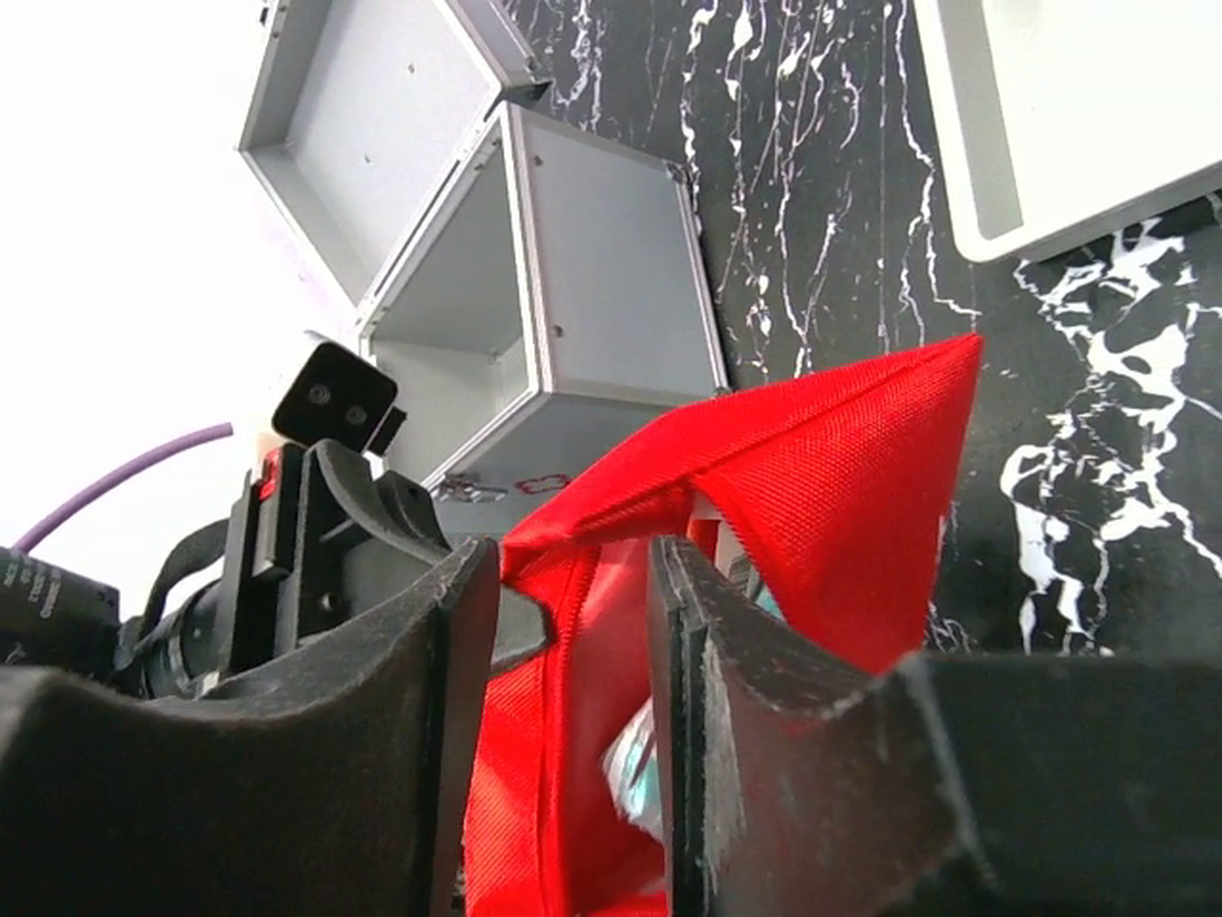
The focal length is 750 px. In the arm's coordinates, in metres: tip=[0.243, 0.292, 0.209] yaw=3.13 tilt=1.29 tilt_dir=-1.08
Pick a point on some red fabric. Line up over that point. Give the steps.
Red fabric: pixel (829, 467)
Going straight down, the gripper lands at: (1066, 551)
Error right in the image ≈ 0.016 m, after correcting for the viewing angle (in raw pixels, the point is left of the landing spot)
Error up in the image ≈ 0.018 m
Image right, in the arm's axes = (cos(yaw), sin(yaw)) = (cos(3.13), sin(3.13)) = (-1.000, 0.012)
Image up, in the arm's axes = (-sin(yaw), cos(yaw)) = (-0.012, -1.000)
Move = error right × image right + error up × image up = 0.016 × (-1.000, 0.012) + 0.018 × (-0.012, -1.000) = (-0.016, -0.018) m
New position = tip + move = (0.243, 0.292) + (-0.016, -0.018) = (0.227, 0.274) m
Length of the move = √((-0.016)² + (-0.018)²) = 0.024 m
Lined up before moving (within 0.02 m)? 0.024 ≥ 0.02, so no
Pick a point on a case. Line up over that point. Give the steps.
Case: pixel (537, 323)
Going straight down, the gripper lands at: (1066, 551)
Error right in the image ≈ -0.160 m
Error up in the image ≈ 0.101 m
Image right, in the arm's axes = (cos(yaw), sin(yaw)) = (cos(3.13), sin(3.13)) = (-1.000, 0.012)
Image up, in the arm's axes = (-sin(yaw), cos(yaw)) = (-0.012, -1.000)
Move = error right × image right + error up × image up = -0.160 × (-1.000, 0.012) + 0.101 × (-0.012, -1.000) = (0.159, -0.103) m
New position = tip + move = (0.243, 0.292) + (0.159, -0.103) = (0.402, 0.189) m
Length of the move = √(0.159² + (-0.103)²) = 0.189 m
Lined up before moving (within 0.02 m)? 0.189 ≥ 0.02, so no
